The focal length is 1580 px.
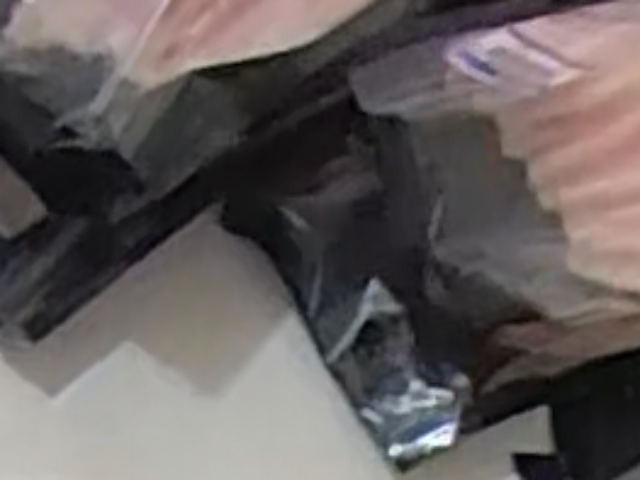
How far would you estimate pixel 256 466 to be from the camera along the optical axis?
2.176 feet

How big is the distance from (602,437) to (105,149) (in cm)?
25.5

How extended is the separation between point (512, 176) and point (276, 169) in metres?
0.112

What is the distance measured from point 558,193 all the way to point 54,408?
24.9 cm

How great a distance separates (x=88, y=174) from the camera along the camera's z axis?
0.642 metres

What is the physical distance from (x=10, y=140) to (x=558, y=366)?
0.853 feet

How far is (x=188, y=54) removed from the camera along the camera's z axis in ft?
2.238

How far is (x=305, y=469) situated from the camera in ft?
2.190

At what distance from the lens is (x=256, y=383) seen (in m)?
0.692

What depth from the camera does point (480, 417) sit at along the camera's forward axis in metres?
0.693

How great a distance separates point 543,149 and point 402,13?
9.1cm

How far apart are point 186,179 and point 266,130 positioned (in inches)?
1.96

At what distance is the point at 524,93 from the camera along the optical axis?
0.740 meters

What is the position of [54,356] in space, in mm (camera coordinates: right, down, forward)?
(-115, 51, 682)

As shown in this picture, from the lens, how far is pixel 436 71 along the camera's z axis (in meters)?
0.727

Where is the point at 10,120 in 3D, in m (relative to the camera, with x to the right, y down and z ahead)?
(-0.128, -0.049, 0.648)

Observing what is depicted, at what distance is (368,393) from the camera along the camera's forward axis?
2.262 ft

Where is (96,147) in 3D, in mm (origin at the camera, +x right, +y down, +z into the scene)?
(-90, -37, 629)
